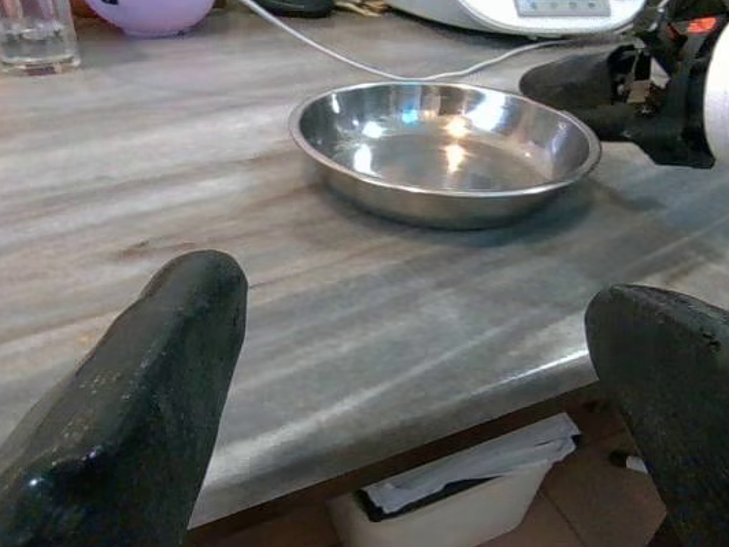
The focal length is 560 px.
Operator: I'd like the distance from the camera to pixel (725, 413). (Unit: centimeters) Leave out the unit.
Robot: 6.7
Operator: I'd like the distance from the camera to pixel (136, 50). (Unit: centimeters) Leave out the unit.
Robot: 49.3
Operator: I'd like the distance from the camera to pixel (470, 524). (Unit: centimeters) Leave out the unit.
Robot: 79.7
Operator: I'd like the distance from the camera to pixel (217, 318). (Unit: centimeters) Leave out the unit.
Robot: 8.8
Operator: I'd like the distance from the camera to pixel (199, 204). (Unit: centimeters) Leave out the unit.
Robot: 26.6
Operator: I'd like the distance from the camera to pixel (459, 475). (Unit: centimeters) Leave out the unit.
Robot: 69.9
